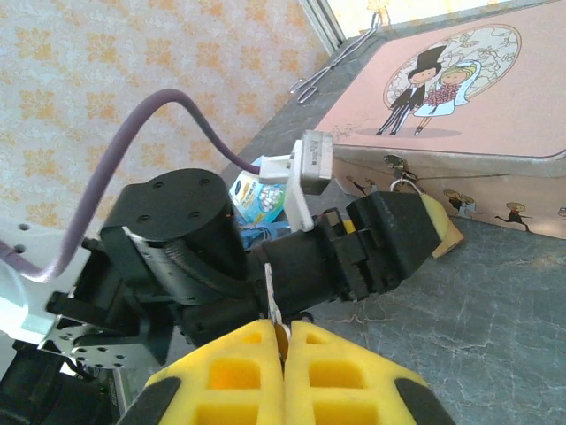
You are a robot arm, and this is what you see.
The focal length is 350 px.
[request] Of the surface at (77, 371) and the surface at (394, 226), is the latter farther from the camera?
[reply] No
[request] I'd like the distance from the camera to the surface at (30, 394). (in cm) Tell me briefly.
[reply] That's 34.1 cm.
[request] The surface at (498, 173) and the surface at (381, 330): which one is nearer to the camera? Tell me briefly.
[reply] The surface at (498, 173) is the nearer one.
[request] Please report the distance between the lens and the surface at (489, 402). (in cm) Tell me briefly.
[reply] The camera is 21.5 cm from the surface at (489, 402).
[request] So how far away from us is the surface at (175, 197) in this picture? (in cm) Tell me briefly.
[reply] The camera is 18.5 cm from the surface at (175, 197).
